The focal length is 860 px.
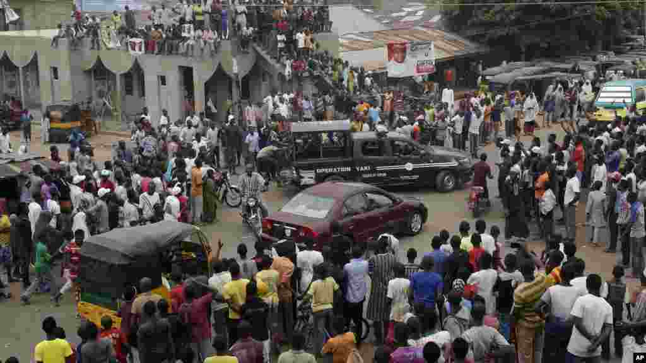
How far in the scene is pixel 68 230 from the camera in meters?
14.1

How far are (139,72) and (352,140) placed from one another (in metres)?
18.1

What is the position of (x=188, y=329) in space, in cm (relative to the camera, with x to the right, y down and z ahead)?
(-163, 180, 1040)

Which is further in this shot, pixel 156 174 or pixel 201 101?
pixel 201 101

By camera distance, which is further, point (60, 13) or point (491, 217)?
point (60, 13)

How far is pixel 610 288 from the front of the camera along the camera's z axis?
10867 mm

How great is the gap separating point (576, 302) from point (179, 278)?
510 cm

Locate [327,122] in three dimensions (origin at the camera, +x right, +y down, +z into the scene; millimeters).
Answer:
(109, -1363, 19891)

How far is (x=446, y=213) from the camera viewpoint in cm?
1908

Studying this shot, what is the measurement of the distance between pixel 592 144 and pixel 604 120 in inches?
238

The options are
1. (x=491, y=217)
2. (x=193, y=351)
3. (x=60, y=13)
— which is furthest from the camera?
(x=60, y=13)

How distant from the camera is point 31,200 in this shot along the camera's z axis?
669 inches

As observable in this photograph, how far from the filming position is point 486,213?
18.9 m

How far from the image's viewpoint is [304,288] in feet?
37.3

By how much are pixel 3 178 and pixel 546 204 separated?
418 inches

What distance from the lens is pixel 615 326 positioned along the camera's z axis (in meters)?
10.6

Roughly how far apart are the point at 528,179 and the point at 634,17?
3578 centimetres

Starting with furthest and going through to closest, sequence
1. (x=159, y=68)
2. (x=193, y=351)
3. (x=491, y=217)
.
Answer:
(x=159, y=68) > (x=491, y=217) > (x=193, y=351)

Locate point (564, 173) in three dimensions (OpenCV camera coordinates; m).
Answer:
(4.76, -0.16, 16.97)

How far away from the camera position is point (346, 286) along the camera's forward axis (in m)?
11.2

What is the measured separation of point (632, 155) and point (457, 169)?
13.3 feet

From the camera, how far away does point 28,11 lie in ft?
159

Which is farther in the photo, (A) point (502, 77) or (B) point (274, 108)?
(A) point (502, 77)
